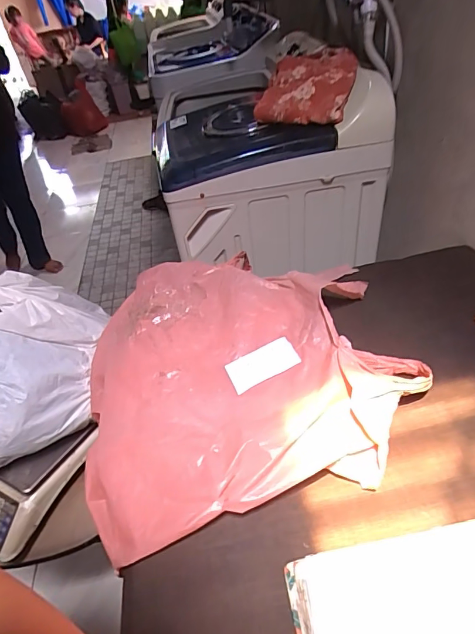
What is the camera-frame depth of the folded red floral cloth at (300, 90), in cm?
94.1
